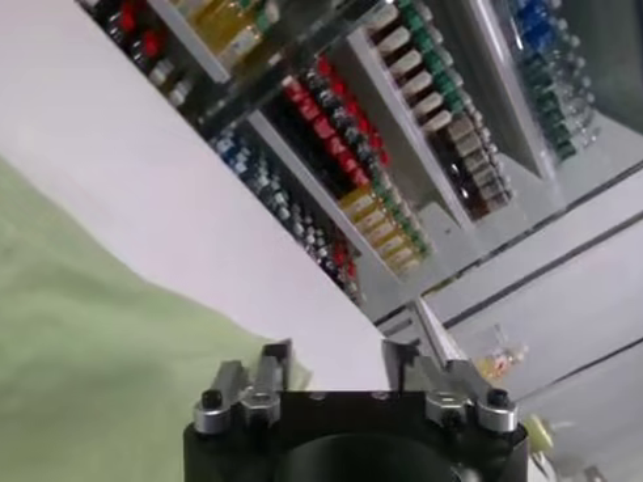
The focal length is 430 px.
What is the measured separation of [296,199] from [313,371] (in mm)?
1252

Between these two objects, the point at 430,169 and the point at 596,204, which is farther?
the point at 596,204

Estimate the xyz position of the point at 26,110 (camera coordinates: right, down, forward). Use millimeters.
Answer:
(-200, -88, 289)

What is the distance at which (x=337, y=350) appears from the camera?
1.810 ft

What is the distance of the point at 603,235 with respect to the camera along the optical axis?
2505mm

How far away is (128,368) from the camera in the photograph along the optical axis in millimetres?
243

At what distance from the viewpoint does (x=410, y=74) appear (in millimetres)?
1312

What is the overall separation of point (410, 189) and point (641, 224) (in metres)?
1.578

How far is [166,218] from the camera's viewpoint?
36.9cm

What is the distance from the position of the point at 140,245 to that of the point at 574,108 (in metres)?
1.615

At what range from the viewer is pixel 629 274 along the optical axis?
2.693 meters

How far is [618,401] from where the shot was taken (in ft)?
10.514

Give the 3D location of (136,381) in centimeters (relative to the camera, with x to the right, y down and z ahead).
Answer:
(-10.6, 8.0, 24.3)

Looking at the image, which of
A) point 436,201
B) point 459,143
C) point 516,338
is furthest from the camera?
point 516,338

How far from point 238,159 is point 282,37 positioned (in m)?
0.393

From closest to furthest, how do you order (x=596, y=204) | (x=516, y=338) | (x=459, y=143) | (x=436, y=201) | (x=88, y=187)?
(x=88, y=187) < (x=459, y=143) < (x=436, y=201) < (x=596, y=204) < (x=516, y=338)

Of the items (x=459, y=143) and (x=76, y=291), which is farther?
(x=459, y=143)

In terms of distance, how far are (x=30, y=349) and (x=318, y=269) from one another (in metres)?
0.482

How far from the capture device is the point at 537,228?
1529mm

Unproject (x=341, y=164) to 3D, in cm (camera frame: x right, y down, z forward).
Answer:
(6.3, -24.5, 139.4)

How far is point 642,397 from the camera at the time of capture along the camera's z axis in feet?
10.507

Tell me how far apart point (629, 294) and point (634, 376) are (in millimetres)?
758

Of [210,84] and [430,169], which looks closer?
[210,84]
